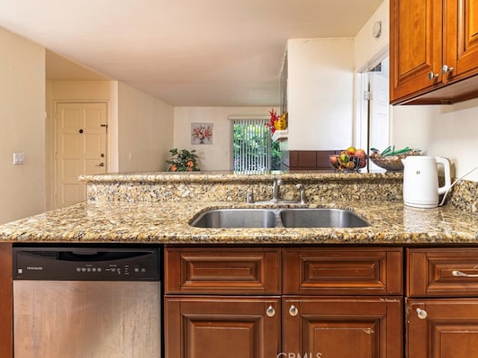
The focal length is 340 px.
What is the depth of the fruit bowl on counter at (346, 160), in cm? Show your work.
Edges: (329, 159), (367, 159)
Actual span ≈ 21.8 cm
Span in pixels = 367 - 329 = 38 px
Depth = focal length × actual span / span in pixels = 340 × 21.8 / 38 = 195.1 cm
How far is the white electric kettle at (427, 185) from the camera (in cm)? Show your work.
Edges: (426, 155), (426, 208)
Actual span ≈ 23.5 cm
Span in pixels = 208 - 155 = 53 px
Depth = focal length × actual span / span in pixels = 340 × 23.5 / 53 = 150.8 cm
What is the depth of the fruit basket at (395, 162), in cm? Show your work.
Edges: (369, 156), (420, 154)
Actual span ≈ 26.9 cm
Span in pixels = √((420 - 369)² + (156 - 154)²) = 51 px
Depth = focal length × actual span / span in pixels = 340 × 26.9 / 51 = 179.3 cm
